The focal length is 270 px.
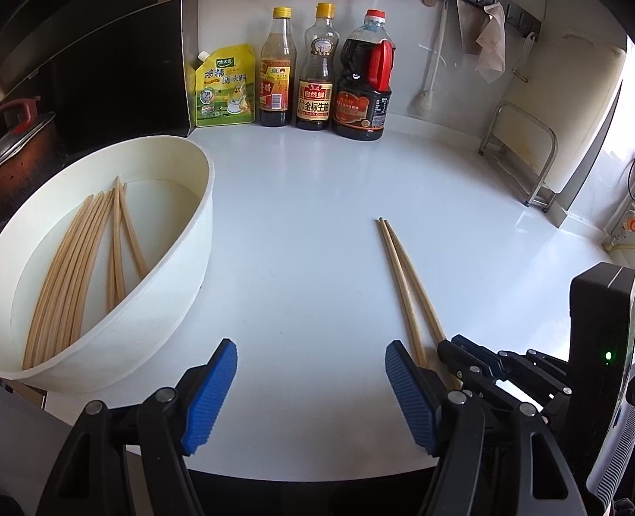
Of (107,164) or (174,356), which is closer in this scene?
(174,356)

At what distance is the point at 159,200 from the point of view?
248mm

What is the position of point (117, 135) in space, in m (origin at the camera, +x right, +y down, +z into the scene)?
(-0.433, -0.281, 0.410)

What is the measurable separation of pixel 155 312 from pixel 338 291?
146 mm

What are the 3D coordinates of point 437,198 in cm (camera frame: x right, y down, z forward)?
(17.2, -8.7, 34.6)

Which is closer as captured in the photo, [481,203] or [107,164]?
[107,164]

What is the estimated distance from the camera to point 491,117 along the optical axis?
473 mm

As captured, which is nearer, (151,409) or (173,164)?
(151,409)

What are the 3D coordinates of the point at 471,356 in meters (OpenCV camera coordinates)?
(0.108, 0.066, 0.152)

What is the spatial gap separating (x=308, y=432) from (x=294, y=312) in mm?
93

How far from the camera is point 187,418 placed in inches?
2.45

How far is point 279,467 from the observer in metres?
0.126

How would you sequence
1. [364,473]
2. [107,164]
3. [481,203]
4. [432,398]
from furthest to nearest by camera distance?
[481,203] > [107,164] > [364,473] > [432,398]

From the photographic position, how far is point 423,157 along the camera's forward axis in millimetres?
439

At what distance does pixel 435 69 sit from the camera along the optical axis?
1.341ft

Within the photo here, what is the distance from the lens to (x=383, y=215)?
0.301m

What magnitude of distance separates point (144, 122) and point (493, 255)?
65.1cm

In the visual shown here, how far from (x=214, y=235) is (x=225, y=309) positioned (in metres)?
0.090

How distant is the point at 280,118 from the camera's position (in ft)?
1.479

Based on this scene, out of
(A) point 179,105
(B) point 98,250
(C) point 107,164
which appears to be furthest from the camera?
(A) point 179,105

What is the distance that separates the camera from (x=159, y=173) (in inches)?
10.51

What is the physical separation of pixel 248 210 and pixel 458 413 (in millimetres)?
270

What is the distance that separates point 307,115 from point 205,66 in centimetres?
24.2
